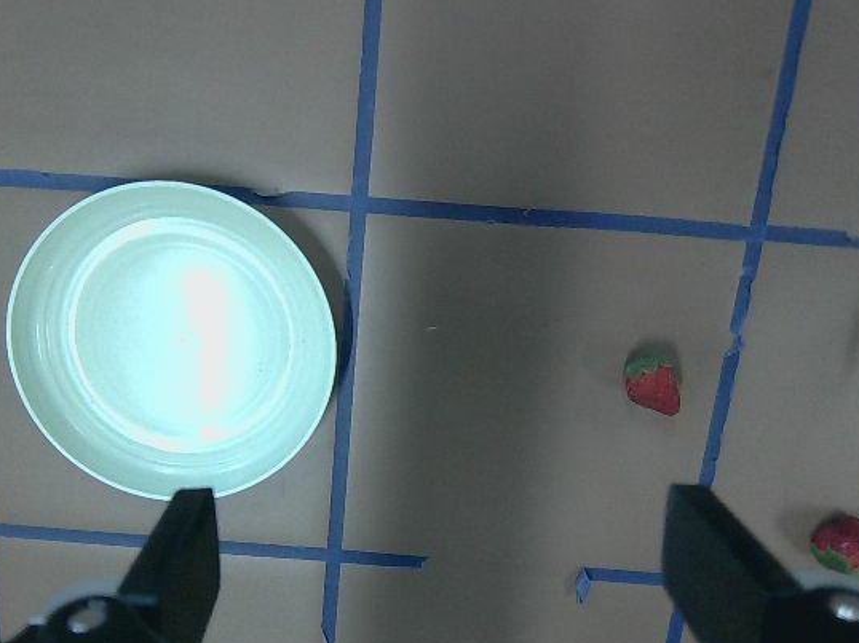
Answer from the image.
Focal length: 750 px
Input: Still short of the strawberry at (650,375) after the jaws advance 17 inches straight ahead?
Output: no
Input: The strawberry at (650,375): left or right of the hand? Tell me briefly.
Output: Going by the photo, right.
